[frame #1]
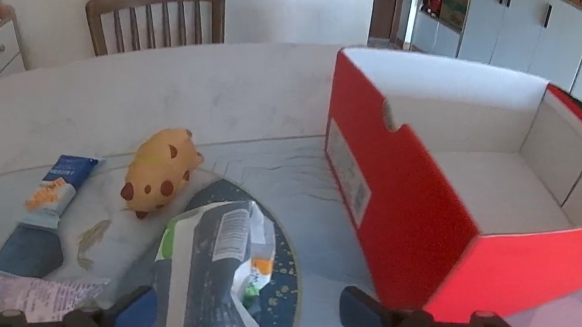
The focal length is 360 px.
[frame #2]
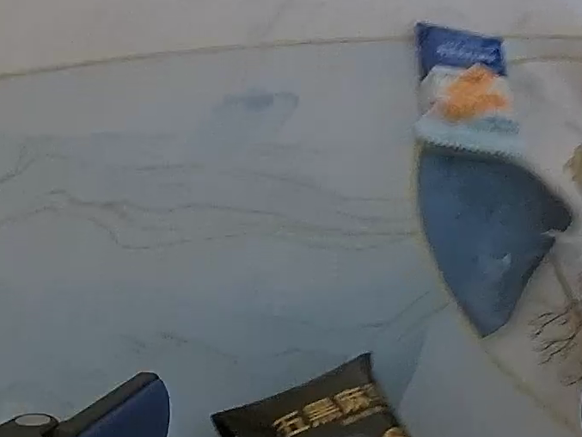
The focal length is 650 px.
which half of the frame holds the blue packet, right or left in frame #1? left
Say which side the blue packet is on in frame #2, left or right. right
